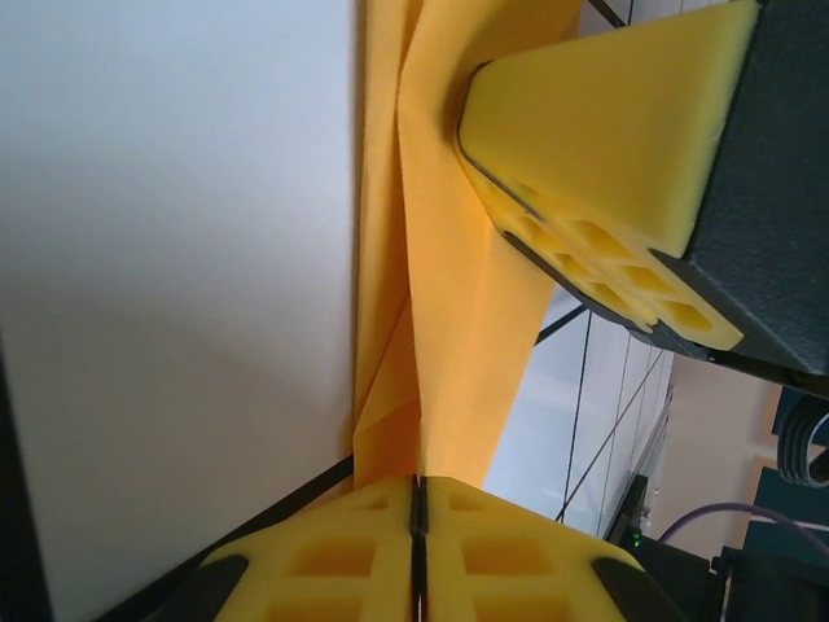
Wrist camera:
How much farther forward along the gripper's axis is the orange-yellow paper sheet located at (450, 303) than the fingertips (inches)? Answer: Approximately 0.9 inches
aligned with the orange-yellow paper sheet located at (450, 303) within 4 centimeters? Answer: Yes
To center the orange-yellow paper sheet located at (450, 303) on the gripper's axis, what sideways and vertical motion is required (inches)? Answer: Right 0.2 inches, up 1.1 inches
